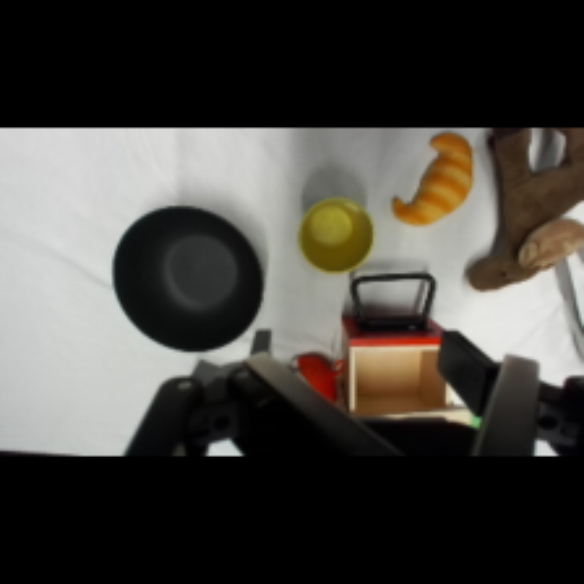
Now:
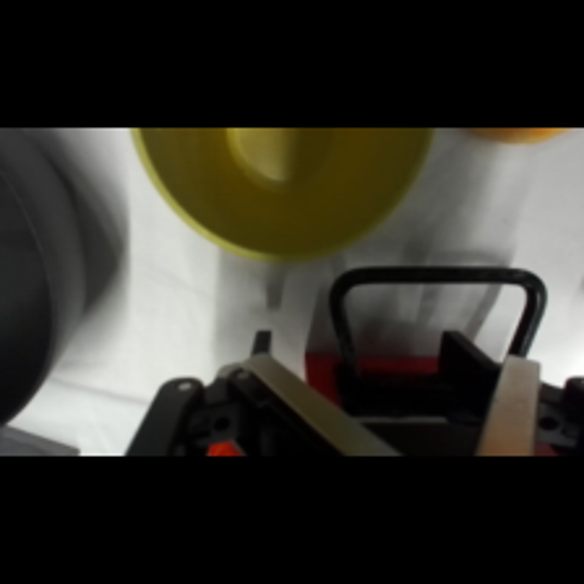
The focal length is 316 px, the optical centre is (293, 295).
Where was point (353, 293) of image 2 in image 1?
[360, 286]
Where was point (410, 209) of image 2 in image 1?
[381, 251]
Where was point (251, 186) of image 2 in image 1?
[318, 247]
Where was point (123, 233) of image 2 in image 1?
[266, 266]
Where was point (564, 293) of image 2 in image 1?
[455, 282]
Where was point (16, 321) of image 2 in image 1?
[221, 305]
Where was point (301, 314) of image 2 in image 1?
[338, 297]
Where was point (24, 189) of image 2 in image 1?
[259, 256]
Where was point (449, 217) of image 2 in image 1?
[398, 253]
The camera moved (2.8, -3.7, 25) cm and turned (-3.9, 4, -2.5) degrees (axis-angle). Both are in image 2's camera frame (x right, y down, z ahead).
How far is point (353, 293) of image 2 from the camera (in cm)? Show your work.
Match in image 1: (360, 286)
Lens distortion: small
Without the rotation = (360, 286) rotated by (3.9, -4, 2.5) degrees = (338, 267)
Disparity in y = 267 - 293 = -26 px
Pixels from centre = 267 - 295 = -28 px
Depth = (focal length · move down - pixels from centre · move ahead) / disparity = (316 · (-3.7) - (-28) · 25) / (-26) = (-1169.2 - (-700)) / (-26) = -469.2 / (-26) = 18.0 cm
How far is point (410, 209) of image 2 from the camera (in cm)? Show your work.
Match in image 1: (381, 251)
Lens distortion: small
Without the rotation = (381, 251) rotated by (3.9, -4, 2.5) degrees = (361, 233)
Disparity in x = 361 - 410 = -49 px
Pixels from centre = 361 - 293 = 68 px
Depth = (focal length · move right - pixels from centre · move ahead) / disparity = (316 · 2.8 - 68 · 25) / (-49) = (884.8 - 1700) / (-49) = -815.2 / (-49) = 16.6 cm
